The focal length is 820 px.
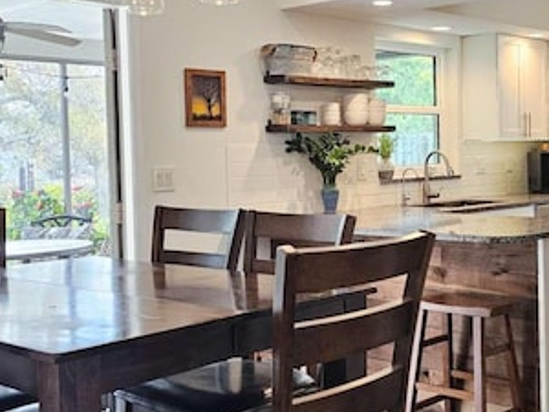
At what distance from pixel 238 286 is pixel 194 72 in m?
2.11

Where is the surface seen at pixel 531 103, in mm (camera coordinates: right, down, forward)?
(1934, -773, 5987)

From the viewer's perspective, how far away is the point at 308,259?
163 centimetres

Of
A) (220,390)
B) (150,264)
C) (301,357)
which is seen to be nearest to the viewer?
(301,357)

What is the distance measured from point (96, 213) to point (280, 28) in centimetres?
337

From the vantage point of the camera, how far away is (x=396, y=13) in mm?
4758

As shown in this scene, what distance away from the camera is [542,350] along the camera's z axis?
3344 millimetres

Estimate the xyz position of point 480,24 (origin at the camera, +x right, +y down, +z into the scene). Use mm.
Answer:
(1373, -1216, 5343)

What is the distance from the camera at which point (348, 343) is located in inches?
69.1

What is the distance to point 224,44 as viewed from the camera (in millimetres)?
4361

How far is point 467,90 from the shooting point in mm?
5883

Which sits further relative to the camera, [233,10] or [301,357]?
[233,10]

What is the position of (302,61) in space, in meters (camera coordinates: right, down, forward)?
(0.16, -0.81, 4.58)

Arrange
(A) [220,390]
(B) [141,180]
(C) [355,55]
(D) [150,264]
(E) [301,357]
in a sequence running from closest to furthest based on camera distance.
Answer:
1. (E) [301,357]
2. (A) [220,390]
3. (D) [150,264]
4. (B) [141,180]
5. (C) [355,55]

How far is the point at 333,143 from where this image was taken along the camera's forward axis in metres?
4.78

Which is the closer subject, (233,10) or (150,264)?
(150,264)

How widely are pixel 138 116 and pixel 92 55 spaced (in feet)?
11.8

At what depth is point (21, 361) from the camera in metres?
1.79

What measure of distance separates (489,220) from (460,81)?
233cm

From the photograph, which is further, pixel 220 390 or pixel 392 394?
pixel 220 390

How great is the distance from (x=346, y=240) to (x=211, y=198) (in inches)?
76.6

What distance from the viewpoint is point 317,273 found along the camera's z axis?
164 centimetres

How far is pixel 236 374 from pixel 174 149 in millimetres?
1817
